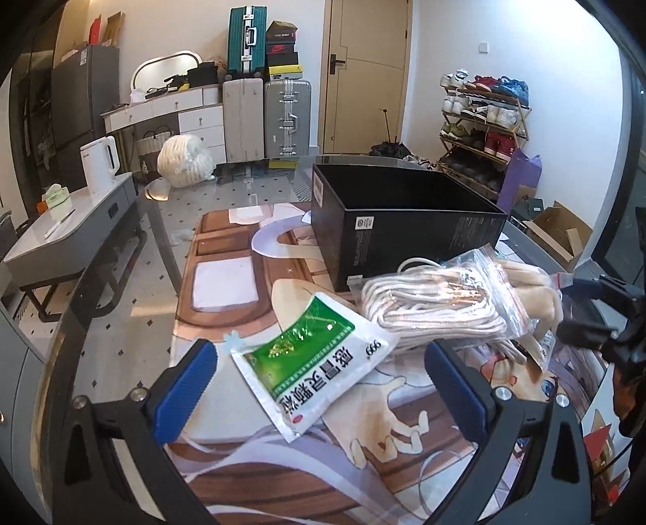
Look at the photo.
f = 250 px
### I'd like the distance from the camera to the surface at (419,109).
about 80 in

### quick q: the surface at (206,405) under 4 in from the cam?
no

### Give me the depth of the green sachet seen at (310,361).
about 5 in

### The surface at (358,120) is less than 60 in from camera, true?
no

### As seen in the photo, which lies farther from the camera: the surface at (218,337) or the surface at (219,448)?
the surface at (218,337)

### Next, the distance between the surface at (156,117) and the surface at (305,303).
about 80 in

